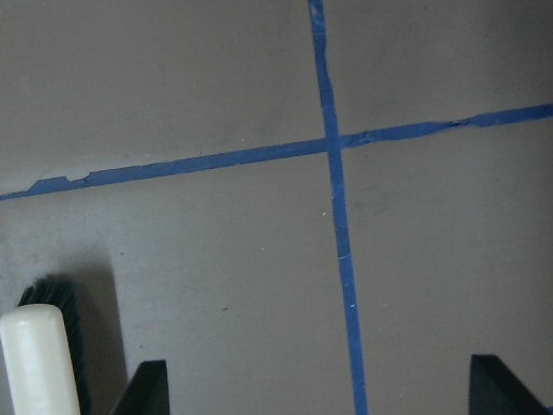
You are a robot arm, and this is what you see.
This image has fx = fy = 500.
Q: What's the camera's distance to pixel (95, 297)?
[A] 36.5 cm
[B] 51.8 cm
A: [A] 36.5 cm
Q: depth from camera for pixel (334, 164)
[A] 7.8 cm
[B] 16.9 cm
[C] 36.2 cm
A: [C] 36.2 cm
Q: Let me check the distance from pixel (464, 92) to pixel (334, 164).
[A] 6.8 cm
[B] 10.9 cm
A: [B] 10.9 cm
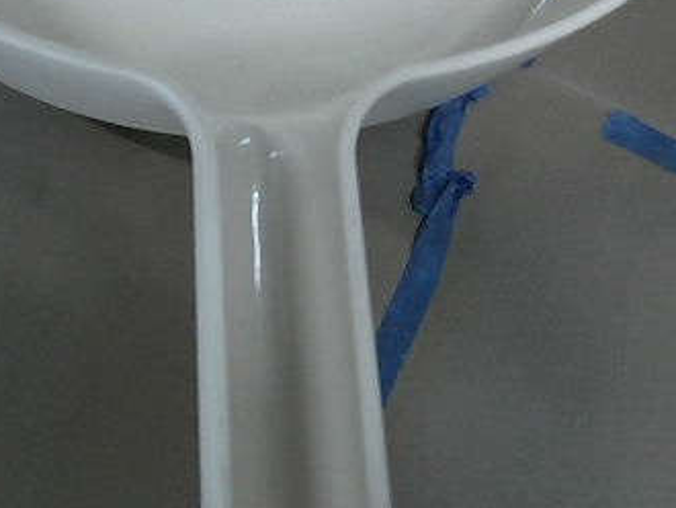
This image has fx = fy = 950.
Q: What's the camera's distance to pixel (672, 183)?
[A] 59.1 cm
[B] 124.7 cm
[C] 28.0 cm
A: [C] 28.0 cm
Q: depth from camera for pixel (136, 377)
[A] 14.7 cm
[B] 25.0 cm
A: [B] 25.0 cm
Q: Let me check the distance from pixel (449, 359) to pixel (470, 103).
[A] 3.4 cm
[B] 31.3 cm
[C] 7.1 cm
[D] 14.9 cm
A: [C] 7.1 cm
